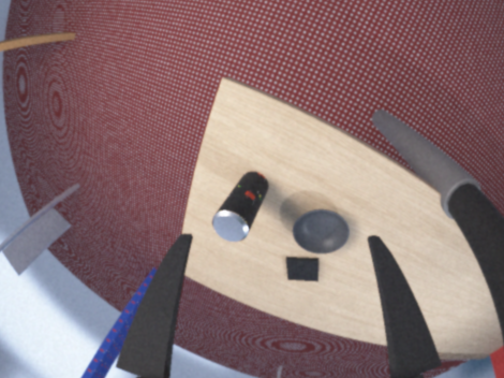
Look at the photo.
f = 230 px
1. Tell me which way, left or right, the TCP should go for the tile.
Right
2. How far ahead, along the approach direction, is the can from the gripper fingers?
0.121 meters
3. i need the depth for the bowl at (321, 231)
0.430 meters
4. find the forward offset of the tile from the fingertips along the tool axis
0.138 meters
